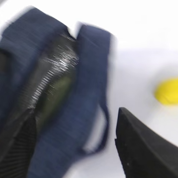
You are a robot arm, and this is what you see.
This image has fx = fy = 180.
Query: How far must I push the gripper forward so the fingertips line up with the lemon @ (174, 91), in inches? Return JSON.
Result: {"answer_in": 8.4}
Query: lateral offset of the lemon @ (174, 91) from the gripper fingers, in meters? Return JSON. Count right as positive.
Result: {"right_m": 0.198}
